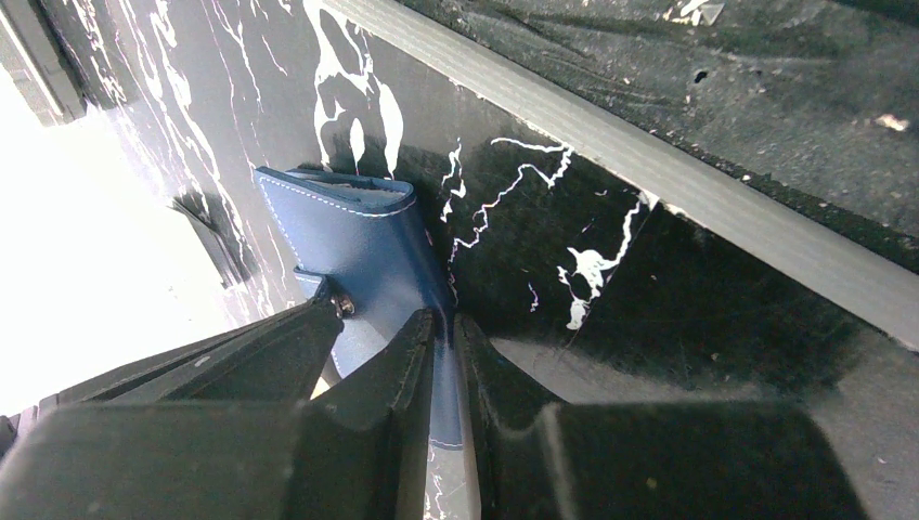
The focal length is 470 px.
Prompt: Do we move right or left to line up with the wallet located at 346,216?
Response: left

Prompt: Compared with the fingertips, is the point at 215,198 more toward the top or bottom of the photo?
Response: top

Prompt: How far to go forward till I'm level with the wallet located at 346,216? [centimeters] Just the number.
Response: 1.3

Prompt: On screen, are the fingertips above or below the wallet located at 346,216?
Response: below

